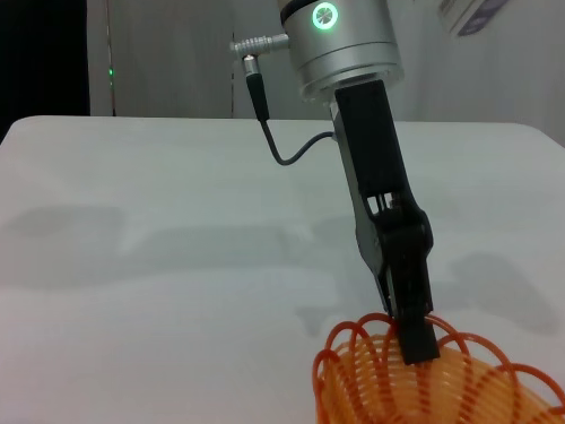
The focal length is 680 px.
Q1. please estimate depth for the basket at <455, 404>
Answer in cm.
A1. 34.8

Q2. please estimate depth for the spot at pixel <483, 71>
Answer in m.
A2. 1.044

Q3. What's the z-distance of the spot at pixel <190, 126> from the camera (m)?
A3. 0.742

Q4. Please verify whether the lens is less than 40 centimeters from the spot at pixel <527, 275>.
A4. No

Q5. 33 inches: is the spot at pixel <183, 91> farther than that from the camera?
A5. Yes

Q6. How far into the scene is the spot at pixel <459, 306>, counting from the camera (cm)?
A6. 48.4

